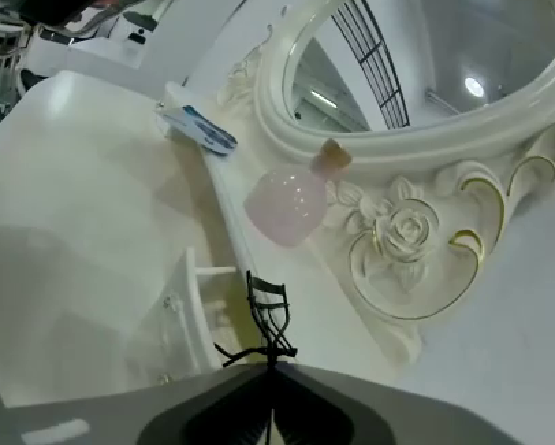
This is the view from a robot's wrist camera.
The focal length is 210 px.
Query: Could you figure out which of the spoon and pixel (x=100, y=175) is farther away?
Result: not in frame
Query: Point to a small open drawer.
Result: (x=189, y=310)
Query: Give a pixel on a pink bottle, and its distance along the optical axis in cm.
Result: (x=285, y=201), 19.4 cm
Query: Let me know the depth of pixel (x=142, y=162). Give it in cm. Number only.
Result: 31.0
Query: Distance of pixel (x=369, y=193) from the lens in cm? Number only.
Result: 23.6
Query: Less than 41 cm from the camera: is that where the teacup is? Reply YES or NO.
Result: teacup not visible
